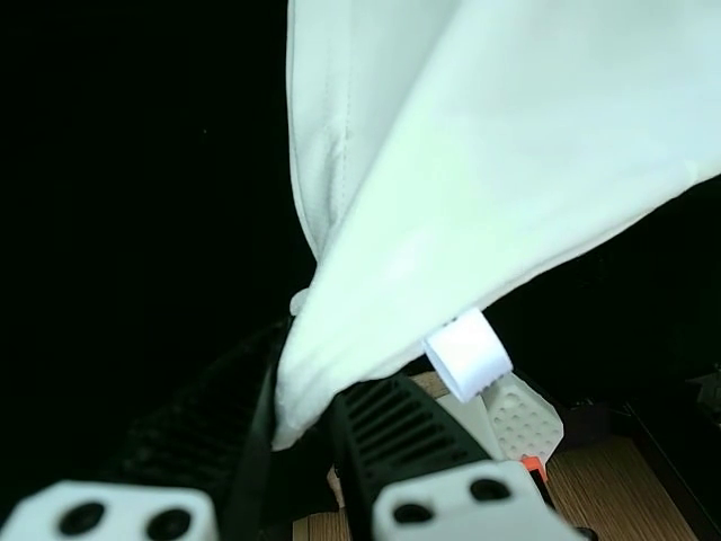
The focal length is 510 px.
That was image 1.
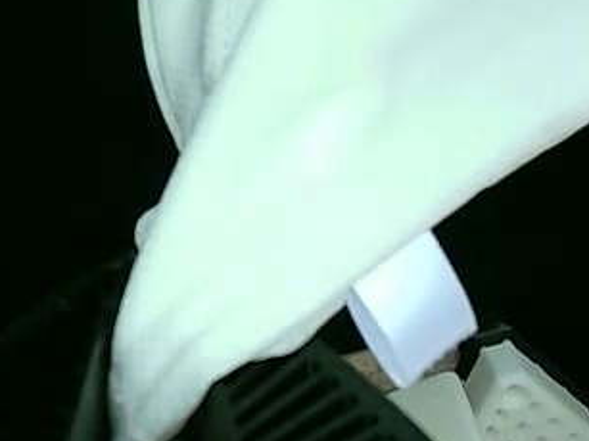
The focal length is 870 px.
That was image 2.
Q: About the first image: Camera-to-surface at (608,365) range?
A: 274 millimeters
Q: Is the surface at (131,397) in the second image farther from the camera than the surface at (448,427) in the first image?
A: Yes
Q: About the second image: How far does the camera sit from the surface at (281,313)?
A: 114 millimeters
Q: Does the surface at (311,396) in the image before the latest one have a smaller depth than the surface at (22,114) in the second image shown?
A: Yes
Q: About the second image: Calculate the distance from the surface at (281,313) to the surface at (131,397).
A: 22 millimeters
